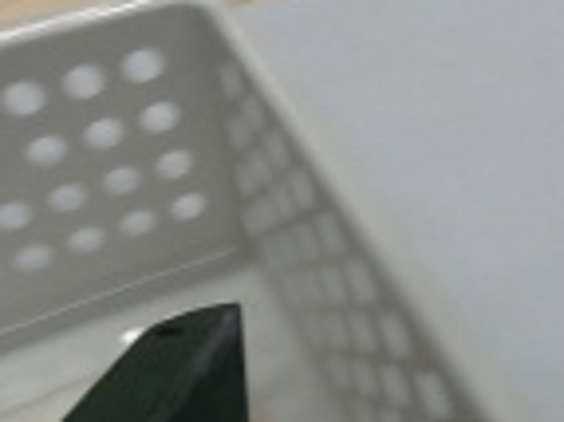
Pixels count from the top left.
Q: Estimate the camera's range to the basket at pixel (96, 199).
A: roughly 9.6in
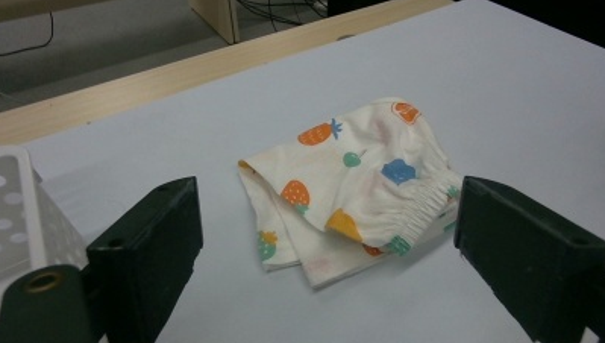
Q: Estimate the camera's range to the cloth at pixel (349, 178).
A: roughly 9.9in
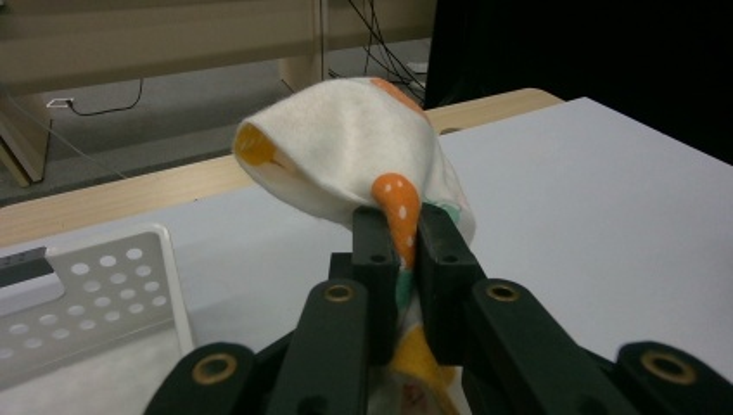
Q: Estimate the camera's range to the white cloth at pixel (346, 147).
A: roughly 4.4in
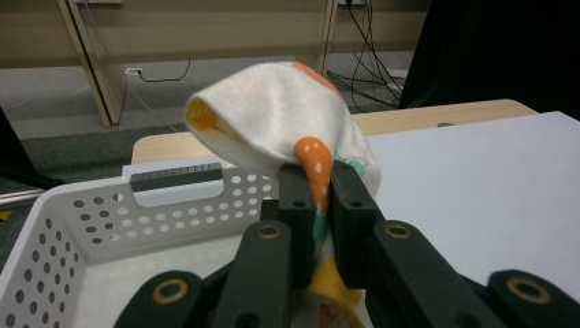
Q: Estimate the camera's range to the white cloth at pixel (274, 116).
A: roughly 4.5in
